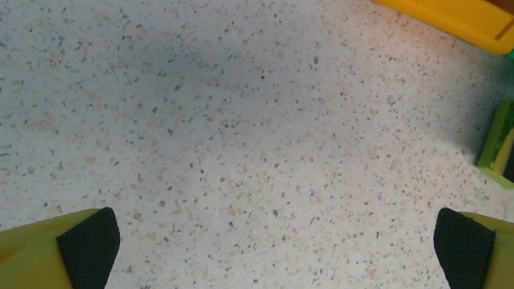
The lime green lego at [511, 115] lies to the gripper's right.
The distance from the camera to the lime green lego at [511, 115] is 26.4 centimetres.
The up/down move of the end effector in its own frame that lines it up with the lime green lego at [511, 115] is 5.3 centimetres down.
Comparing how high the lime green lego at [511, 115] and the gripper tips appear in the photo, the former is higher.
